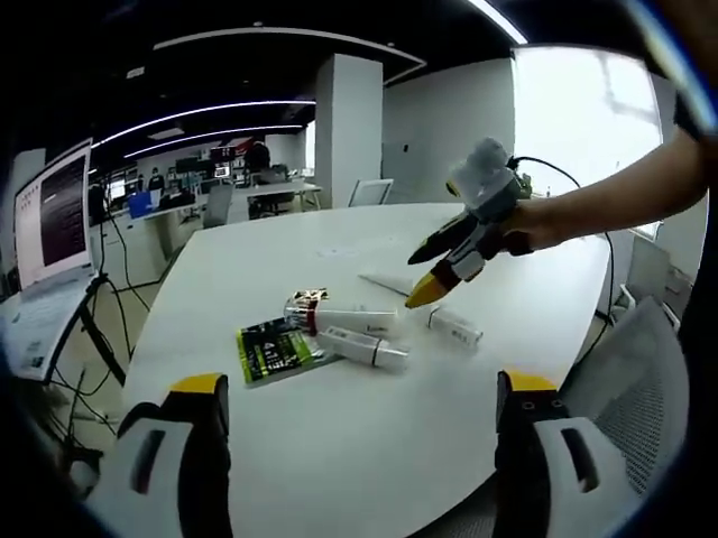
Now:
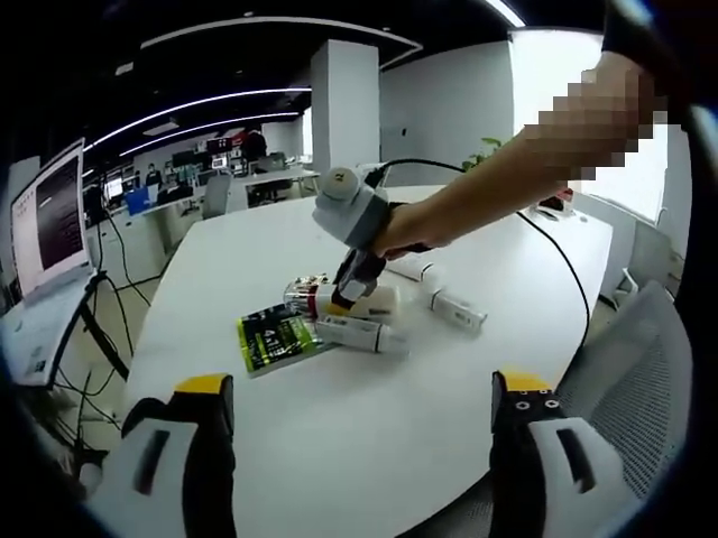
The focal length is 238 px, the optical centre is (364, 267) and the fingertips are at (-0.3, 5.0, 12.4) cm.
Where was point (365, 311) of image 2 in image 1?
[363, 326]
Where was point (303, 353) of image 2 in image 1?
[302, 367]
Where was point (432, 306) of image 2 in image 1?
[429, 324]
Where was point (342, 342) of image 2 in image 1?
[342, 354]
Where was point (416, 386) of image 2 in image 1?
[415, 399]
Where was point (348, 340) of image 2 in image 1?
[347, 352]
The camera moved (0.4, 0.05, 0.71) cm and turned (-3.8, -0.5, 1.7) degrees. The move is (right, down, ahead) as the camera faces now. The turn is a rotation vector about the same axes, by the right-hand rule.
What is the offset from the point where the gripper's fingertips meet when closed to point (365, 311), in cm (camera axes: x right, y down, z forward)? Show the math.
In image 1: (363, 326)
Lens distortion: small
Without the rotation = (363, 326) rotated by (3.8, 0.5, -1.7) degrees = (367, 309)
Parallax in x = 367 - 365 = 2 px, too small to triangulate
Estimated depth ≈ 32.4 cm
Right of the camera = (x - centre x) · depth / focal length = (365 - 364) · 32.4 / 238 = 0.1 cm
Down from the camera = (y - centre y) · depth / focal length = (311 - 267) · 32.4 / 238 = 6.0 cm
From the fingertips = (right, down, depth) - fingertips = (0.1, 6.0, 32.4) - (-0.3, 5.0, 12.4) = (0.4, 1.0, 20.0) cm
Would closing now pinch that exact spot? no
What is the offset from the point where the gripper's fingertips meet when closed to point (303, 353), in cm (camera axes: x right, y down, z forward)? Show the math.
In image 1: (302, 367)
Lens distortion: small
Without the rotation = (302, 367) rotated by (3.8, 0.5, -1.7) degrees = (308, 350)
Parallax in x = 308 - 303 = 5 px, too small to triangulate
Estimated depth ≈ 27.9 cm
Right of the camera ≈ -7.6 cm
Down from the camera ≈ 10.8 cm
From the fingertips = (right, down, depth) - fingertips = (-7.6, 10.8, 27.9) - (-0.3, 5.0, 12.4) = (-7.3, 5.8, 15.5) cm
Would closing now pinch that exact spot? no
